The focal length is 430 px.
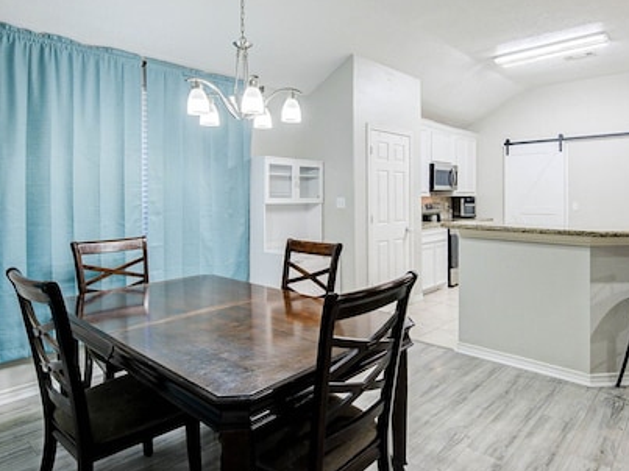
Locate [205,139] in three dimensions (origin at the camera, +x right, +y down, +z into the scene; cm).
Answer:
(-94, -85, 383)

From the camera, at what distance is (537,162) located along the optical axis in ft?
20.4

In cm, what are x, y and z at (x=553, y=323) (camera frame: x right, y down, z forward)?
(171, 63, 299)

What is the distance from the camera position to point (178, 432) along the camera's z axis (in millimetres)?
2592

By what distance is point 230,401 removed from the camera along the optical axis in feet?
4.10

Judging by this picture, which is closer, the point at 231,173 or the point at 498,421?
the point at 498,421

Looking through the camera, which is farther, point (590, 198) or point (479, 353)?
point (590, 198)

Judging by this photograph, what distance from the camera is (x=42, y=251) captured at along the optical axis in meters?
3.06

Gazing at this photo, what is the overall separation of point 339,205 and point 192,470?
2897mm

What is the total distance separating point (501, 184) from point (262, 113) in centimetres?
547

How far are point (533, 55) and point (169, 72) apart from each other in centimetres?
389

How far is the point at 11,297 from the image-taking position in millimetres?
2944

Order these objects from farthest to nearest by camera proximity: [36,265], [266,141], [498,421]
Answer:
1. [266,141]
2. [36,265]
3. [498,421]

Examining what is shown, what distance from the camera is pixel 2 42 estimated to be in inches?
112

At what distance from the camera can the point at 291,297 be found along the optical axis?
243 cm

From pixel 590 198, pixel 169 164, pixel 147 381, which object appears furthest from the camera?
pixel 590 198

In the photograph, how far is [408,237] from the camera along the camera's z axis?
5006mm

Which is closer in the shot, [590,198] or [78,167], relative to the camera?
[78,167]

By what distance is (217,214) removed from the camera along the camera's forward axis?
3.97 m

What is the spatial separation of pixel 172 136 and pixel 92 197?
796 millimetres

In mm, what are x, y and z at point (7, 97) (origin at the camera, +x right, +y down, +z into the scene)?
(-1942, -887, 2878)

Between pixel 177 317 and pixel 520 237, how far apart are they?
2.41 meters

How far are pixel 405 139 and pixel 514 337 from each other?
8.41 feet
